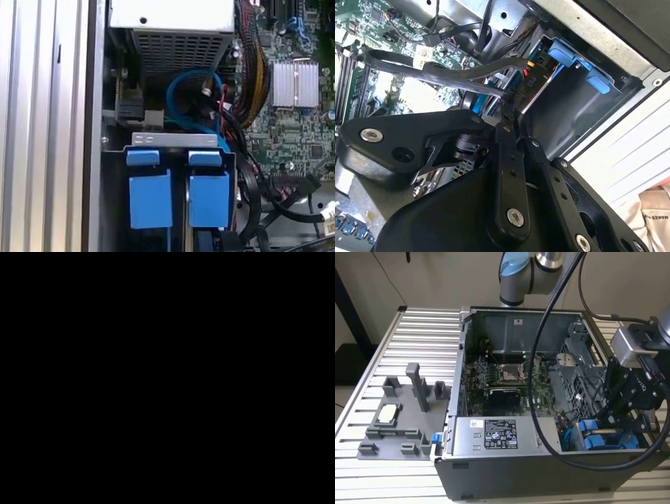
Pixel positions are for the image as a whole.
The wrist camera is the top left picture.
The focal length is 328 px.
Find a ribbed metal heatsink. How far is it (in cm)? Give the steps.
Position in the image: (294, 82)
Edges: (295, 60), (295, 106)
Size in pixels = 106 - 60 = 46 px
Real size ≈ 4.3 cm
Distance from the camera = focal length * real size / size in pixels = 328 * 4.3 / 46 = 30.7 cm
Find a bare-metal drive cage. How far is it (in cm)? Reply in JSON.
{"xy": [174, 140], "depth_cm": 16.9}
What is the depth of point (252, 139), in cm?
30.8
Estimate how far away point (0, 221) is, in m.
0.307
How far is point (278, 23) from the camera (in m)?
0.314
